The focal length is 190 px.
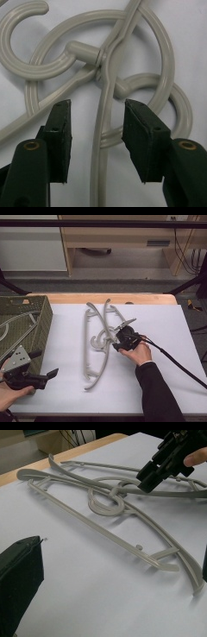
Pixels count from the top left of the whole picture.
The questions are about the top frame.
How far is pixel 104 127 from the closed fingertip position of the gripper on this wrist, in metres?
0.022

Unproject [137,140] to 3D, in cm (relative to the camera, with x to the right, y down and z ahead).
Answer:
(1.5, 1.6, 8.4)

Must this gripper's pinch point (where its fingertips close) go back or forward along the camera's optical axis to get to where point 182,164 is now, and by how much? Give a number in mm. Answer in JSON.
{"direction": "back", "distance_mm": 50}

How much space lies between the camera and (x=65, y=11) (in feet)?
0.559

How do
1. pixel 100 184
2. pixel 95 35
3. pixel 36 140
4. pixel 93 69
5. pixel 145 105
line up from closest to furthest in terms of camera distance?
pixel 36 140, pixel 145 105, pixel 100 184, pixel 93 69, pixel 95 35

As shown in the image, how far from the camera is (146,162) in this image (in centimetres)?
7.6

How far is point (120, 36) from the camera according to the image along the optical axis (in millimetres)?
149

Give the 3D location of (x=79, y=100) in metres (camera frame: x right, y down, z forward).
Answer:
(-0.019, -0.002, 0.147)

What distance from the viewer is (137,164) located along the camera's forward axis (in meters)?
0.084

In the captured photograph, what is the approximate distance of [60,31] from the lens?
151 millimetres

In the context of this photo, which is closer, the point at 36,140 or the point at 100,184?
the point at 36,140

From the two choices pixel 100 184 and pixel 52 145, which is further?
pixel 100 184

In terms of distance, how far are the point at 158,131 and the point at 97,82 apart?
0.088m

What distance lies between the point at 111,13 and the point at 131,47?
33mm

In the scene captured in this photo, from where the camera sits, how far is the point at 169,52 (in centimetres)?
15.2

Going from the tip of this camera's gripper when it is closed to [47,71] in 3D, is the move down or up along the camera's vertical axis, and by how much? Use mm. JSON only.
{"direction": "up", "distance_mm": 29}

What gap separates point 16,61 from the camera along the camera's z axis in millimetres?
128

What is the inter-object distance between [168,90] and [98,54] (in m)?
0.058

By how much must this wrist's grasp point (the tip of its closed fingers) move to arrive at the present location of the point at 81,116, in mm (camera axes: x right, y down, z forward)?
(-13, 4, 31)

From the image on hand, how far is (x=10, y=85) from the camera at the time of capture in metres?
0.144

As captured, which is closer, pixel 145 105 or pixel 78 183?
pixel 145 105

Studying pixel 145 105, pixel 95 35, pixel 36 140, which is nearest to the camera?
pixel 36 140

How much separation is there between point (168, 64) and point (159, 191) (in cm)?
9.3

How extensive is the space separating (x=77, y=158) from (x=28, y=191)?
88mm

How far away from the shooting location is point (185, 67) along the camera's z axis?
0.544ft

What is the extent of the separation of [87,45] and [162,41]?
6.2 cm

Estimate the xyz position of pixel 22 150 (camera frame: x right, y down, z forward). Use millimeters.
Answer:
(-29, 17, 64)
